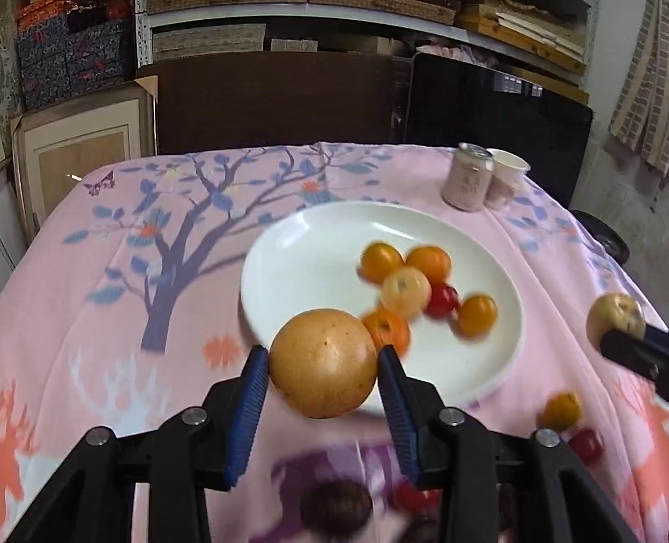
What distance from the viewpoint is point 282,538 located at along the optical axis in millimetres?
150

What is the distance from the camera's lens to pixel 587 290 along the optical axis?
0.336 meters

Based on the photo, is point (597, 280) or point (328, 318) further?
point (597, 280)

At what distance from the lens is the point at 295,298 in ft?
0.955

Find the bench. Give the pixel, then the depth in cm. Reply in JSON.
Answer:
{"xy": [75, 307], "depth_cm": 25.0}

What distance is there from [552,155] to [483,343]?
137.7cm

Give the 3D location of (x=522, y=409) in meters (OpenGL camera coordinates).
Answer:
(0.160, -0.116, -0.228)

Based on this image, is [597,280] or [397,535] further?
[597,280]

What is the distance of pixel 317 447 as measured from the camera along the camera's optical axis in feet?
0.661

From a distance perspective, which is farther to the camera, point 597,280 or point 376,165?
point 376,165

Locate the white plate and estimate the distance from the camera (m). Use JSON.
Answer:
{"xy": [305, 264], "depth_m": 0.322}

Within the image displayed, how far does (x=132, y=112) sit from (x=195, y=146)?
0.869ft

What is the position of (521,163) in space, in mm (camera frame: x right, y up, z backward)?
(305, 174, -452)

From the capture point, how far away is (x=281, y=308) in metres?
0.275

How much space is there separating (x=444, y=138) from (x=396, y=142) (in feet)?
0.604

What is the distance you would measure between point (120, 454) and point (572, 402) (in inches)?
11.21

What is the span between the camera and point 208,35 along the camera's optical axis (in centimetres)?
84.3

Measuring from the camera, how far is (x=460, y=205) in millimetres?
463

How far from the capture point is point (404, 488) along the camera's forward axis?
0.166 metres
